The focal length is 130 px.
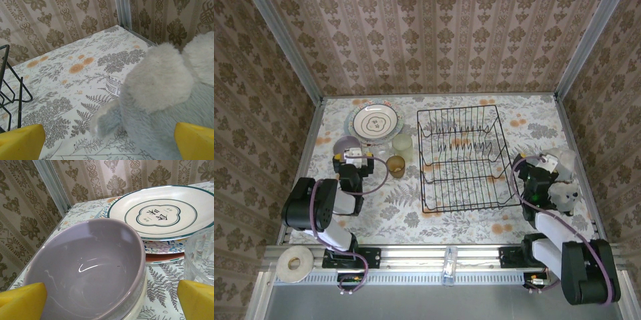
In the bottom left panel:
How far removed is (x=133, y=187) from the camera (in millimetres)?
448

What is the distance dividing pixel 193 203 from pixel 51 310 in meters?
0.292

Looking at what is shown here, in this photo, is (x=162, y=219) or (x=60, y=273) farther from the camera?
(x=162, y=219)

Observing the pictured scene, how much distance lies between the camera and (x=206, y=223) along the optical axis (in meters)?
0.189

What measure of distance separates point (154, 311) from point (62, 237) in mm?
137

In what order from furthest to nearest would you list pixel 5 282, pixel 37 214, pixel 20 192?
pixel 37 214
pixel 20 192
pixel 5 282

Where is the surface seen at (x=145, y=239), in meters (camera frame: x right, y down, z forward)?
(0.054, -0.001, 0.189)

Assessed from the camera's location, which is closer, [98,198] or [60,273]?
[60,273]

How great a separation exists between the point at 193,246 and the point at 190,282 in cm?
5.7

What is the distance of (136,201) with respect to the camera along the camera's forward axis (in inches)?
12.45

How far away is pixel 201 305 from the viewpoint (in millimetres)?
70

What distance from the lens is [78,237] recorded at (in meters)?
0.157

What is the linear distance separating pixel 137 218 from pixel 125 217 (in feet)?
0.083

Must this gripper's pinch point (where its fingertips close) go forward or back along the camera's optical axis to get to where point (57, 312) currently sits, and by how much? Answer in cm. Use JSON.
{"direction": "forward", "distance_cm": 2.0}

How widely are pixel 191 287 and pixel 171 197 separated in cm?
26.5

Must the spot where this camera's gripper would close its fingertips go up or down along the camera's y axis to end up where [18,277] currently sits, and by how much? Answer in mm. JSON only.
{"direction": "down", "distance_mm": 39}

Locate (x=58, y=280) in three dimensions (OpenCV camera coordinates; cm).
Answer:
(-5.4, 4.4, 14.3)

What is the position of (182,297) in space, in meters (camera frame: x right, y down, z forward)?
(0.050, 0.039, 0.087)

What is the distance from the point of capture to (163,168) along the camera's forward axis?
39.6 cm

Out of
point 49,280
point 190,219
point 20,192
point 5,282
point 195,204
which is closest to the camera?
point 49,280

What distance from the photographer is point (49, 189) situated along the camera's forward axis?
45.9cm

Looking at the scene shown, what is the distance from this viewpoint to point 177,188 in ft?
0.957

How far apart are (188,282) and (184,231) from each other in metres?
0.142

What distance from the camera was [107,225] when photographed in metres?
0.142

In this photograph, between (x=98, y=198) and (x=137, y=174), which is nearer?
(x=137, y=174)

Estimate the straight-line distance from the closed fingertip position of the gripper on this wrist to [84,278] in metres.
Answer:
0.069

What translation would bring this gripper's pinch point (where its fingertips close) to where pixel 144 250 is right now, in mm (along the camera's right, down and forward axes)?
(26, -27, 8)
